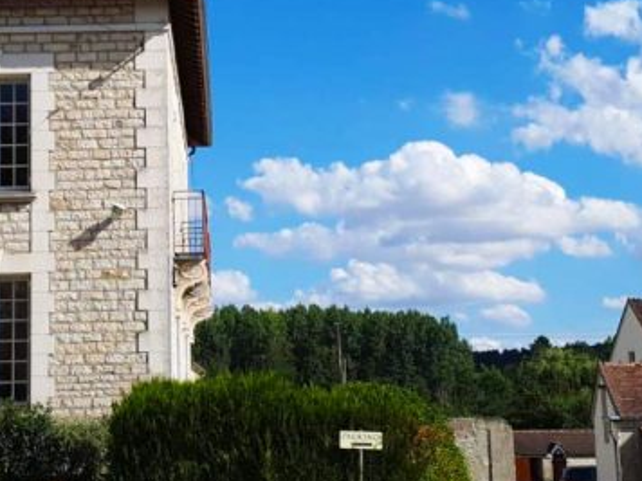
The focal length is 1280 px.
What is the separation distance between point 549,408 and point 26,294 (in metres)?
58.9

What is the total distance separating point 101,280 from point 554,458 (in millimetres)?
45528

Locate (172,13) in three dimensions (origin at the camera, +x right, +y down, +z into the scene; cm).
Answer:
(-187, -286, 1598)

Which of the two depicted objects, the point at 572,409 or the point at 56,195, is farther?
the point at 572,409

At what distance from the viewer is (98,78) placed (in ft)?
49.2

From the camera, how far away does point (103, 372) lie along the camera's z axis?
14.5 meters

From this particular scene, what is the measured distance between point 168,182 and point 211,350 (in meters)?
62.7

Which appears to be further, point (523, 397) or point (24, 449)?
point (523, 397)

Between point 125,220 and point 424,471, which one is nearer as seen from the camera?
point 424,471

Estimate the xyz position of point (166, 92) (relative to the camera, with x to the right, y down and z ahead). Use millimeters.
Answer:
(-1820, -1745, 15014)

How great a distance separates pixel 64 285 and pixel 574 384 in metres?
64.6

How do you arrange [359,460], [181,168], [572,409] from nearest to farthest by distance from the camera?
[359,460]
[181,168]
[572,409]

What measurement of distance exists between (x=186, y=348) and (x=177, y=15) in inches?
228

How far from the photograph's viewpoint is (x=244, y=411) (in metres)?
11.8

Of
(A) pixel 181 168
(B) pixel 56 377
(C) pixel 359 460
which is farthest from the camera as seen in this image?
(A) pixel 181 168

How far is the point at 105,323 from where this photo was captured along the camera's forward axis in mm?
14569

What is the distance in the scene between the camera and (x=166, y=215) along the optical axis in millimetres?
14843

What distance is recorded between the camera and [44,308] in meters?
14.5

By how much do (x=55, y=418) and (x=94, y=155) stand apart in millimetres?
3224

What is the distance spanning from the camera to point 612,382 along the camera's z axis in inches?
1204

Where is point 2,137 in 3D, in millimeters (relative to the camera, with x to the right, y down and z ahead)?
(-3810, -1231, 15050)

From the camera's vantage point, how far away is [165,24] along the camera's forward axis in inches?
591

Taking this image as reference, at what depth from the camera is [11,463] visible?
511 inches
